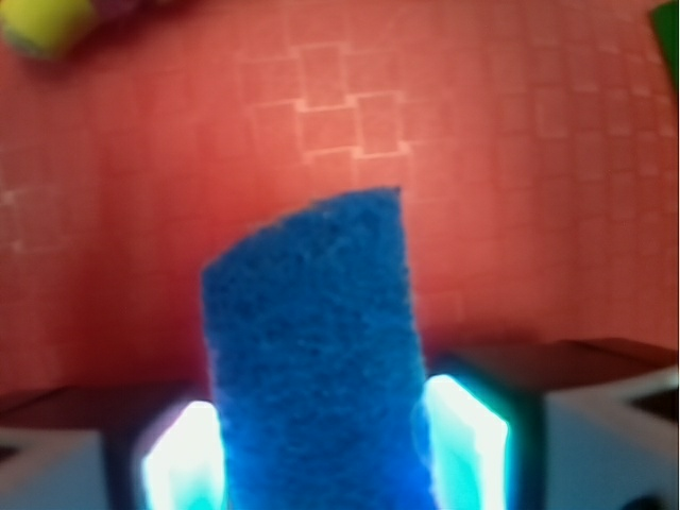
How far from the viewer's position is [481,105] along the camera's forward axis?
2.31 inches

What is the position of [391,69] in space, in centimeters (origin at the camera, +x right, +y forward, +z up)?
(1.1, 5.5, 3.1)

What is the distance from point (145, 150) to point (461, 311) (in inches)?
2.36

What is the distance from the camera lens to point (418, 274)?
0.203ft

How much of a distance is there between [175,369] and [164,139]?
37mm

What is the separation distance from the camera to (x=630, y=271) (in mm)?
69

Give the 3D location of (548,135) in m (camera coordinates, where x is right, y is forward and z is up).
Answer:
(0.041, 0.062, 0.023)

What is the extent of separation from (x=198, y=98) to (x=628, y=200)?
84 millimetres

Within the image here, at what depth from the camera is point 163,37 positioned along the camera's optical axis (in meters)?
0.050

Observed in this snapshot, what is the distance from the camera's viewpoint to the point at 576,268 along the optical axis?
6.7 centimetres

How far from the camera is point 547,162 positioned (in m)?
0.062

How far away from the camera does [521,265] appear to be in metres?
0.065

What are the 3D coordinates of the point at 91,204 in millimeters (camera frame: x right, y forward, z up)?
(-35, 52, 9)

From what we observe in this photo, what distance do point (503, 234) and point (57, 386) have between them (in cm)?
8.2

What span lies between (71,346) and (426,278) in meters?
0.061

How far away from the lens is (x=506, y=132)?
6.0 cm

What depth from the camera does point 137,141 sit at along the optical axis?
0.169ft

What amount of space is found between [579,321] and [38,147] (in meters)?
0.102
